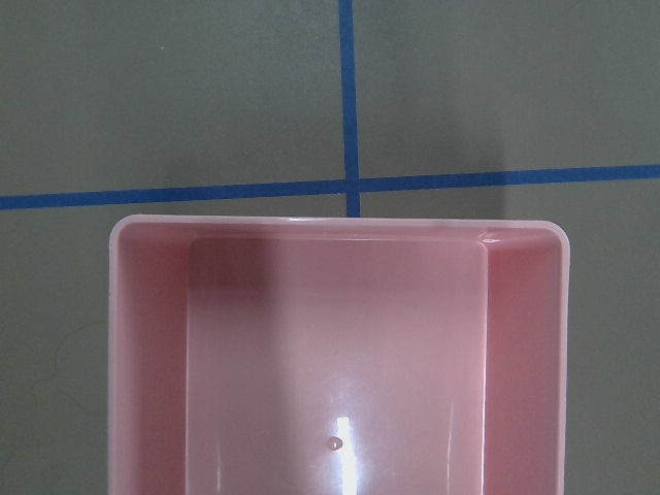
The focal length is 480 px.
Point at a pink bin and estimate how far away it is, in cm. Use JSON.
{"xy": [305, 356], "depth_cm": 35.1}
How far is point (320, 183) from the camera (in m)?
0.352
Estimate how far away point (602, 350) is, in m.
0.350
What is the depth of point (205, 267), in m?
0.351
